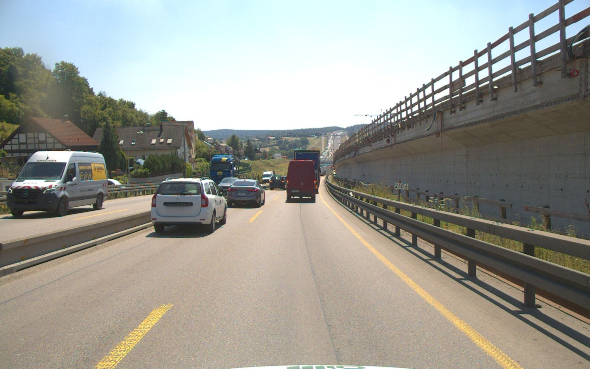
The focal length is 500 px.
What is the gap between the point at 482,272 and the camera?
9.31m

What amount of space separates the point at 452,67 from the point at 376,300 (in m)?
14.5

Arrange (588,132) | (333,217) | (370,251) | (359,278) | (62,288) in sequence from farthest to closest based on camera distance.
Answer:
(333,217) > (588,132) > (370,251) > (359,278) > (62,288)

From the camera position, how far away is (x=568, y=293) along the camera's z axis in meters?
4.94

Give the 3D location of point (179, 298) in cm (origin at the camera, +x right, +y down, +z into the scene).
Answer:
(-155, 144, 642)

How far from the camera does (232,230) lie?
14.9 m

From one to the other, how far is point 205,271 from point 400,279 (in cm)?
325

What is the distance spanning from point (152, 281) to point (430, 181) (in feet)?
70.5

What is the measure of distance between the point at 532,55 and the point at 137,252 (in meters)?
10.5

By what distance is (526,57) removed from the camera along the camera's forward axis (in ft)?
42.9

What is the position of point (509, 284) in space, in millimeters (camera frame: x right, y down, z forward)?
(3467, 1628, 8218)

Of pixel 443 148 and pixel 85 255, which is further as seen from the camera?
pixel 443 148

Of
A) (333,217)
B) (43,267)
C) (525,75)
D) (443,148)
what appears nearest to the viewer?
(43,267)

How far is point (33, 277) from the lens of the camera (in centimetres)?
781

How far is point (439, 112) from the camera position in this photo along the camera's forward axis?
21.0 meters

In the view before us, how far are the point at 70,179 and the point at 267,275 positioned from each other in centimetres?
1553

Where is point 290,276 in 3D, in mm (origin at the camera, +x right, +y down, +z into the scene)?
(-145, 1469, 8055)

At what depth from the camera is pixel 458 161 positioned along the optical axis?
22.0m

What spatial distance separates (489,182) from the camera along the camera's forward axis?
18.7 metres

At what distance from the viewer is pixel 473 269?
8.38 m

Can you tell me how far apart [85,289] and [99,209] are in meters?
18.5

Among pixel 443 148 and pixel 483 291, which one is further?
pixel 443 148
